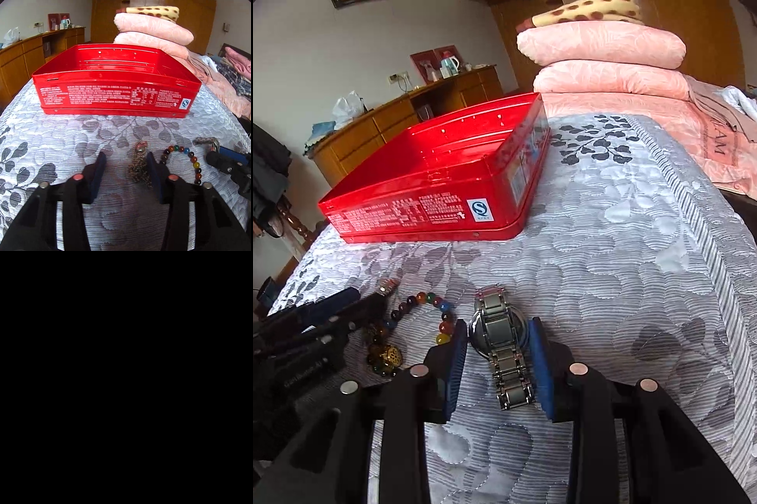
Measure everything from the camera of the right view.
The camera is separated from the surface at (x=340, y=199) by 7.7 inches.
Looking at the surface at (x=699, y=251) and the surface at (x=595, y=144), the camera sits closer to the surface at (x=699, y=251).
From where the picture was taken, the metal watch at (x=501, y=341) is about 4.3 inches away.
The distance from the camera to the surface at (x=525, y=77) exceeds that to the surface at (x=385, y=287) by 119.3 inches.
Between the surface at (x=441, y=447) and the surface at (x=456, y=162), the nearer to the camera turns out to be the surface at (x=441, y=447).
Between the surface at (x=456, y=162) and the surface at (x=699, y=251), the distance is 12.7 inches.
